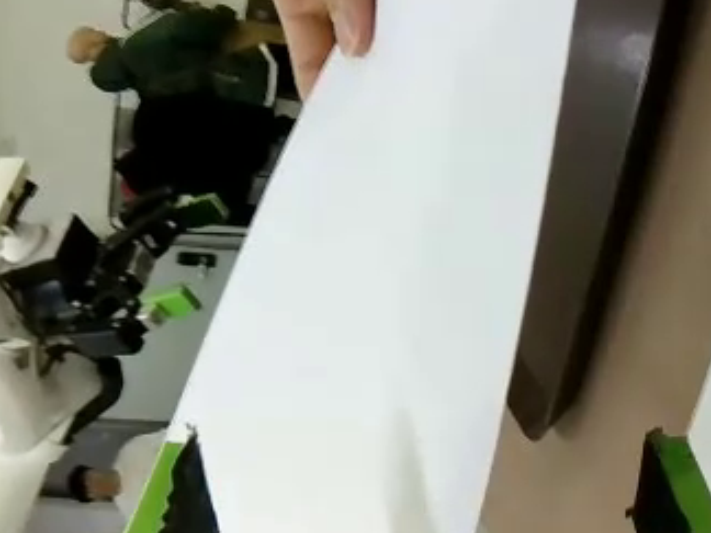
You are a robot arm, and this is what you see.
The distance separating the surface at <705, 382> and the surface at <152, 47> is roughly 123.9 inches.
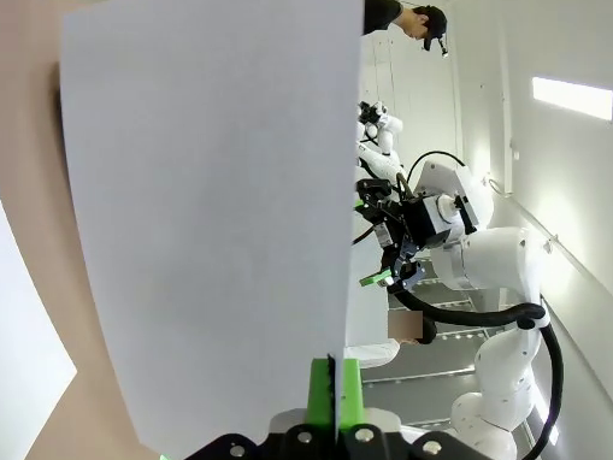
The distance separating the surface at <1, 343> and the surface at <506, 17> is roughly 159.9 inches.
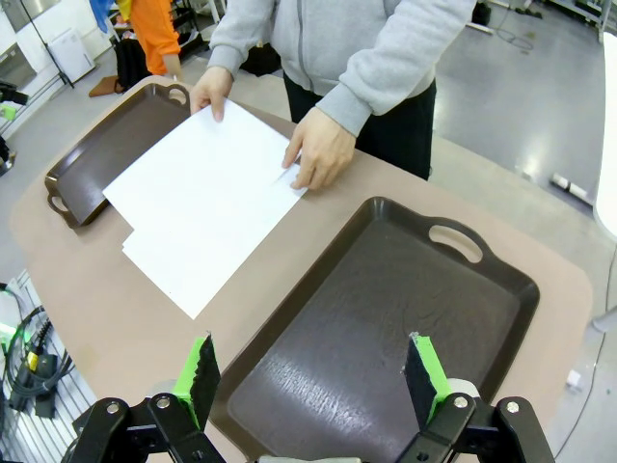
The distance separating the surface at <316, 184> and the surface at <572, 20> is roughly 177.5 inches.
